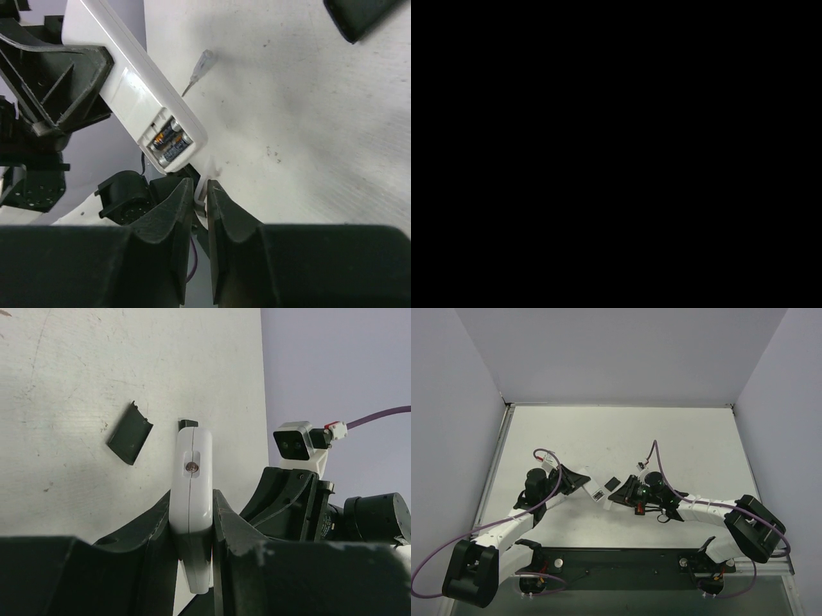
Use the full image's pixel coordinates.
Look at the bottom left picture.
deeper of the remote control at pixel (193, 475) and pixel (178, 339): pixel (178, 339)
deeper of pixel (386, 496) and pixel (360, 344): pixel (360, 344)
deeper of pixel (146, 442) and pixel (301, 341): pixel (301, 341)
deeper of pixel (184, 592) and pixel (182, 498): pixel (182, 498)
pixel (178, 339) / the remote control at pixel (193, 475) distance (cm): 33.2
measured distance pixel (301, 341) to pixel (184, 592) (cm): 84.1
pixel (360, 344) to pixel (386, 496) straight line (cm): 58.3
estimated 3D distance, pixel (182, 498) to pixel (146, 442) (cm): 22.3
